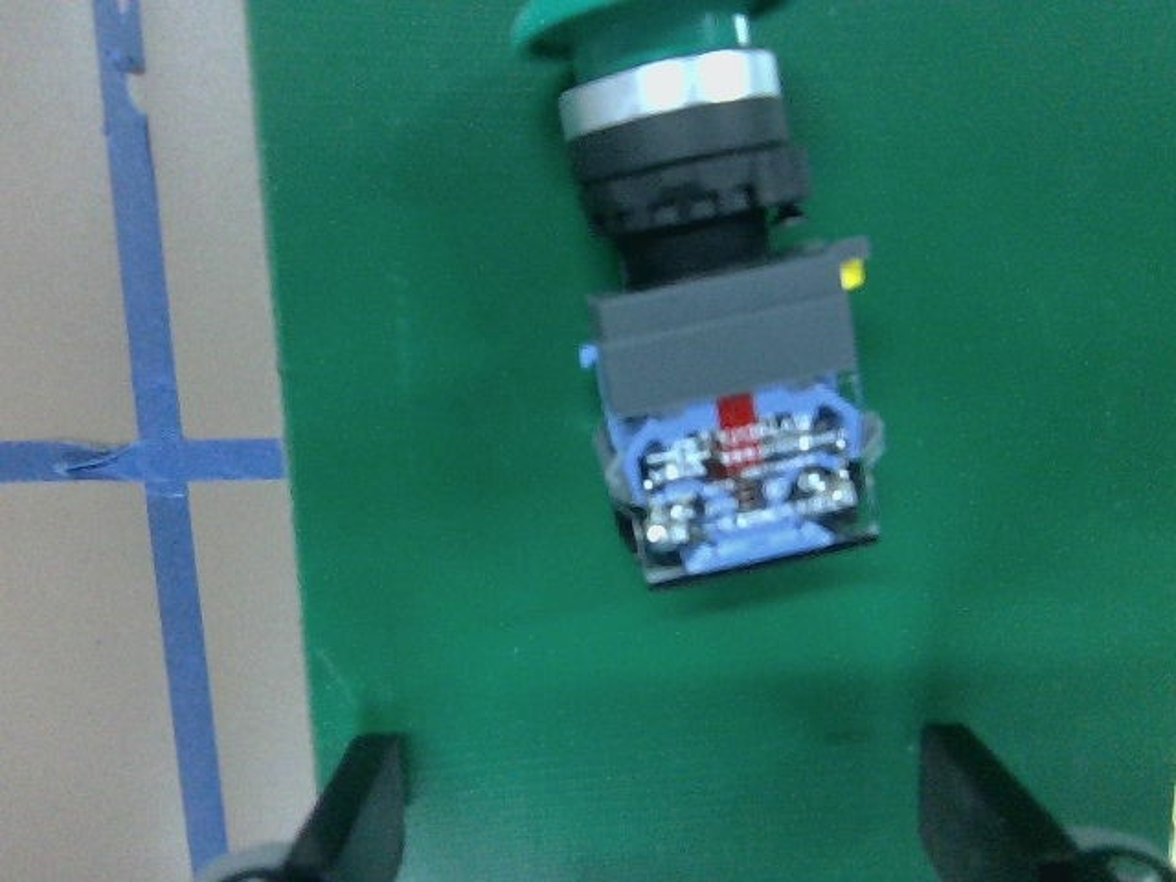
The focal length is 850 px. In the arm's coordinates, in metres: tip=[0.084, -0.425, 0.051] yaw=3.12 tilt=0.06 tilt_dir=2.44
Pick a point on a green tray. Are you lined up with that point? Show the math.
Green tray: pixel (607, 730)
Going straight down, the gripper lands at: (656, 754)
Error right in the picture ≈ -0.009 m
Error up in the picture ≈ 0.012 m
Picture right, in the arm's axes = (cos(yaw), sin(yaw)) = (cos(3.12), sin(3.12)) = (-1.000, 0.022)
Picture up, in the arm's axes = (-sin(yaw), cos(yaw)) = (-0.022, -1.000)
Move = error right × picture right + error up × picture up = -0.009 × (-1.000, 0.022) + 0.012 × (-0.022, -1.000) = (0.009, -0.012) m
Goal = tip + move = (0.084, -0.425) + (0.009, -0.012) = (0.093, -0.437) m
Distance to move = √(0.009² + (-0.012)²) = 0.015 m
Lined up (within 0.02 m)? 0.015 < 0.02, so yes
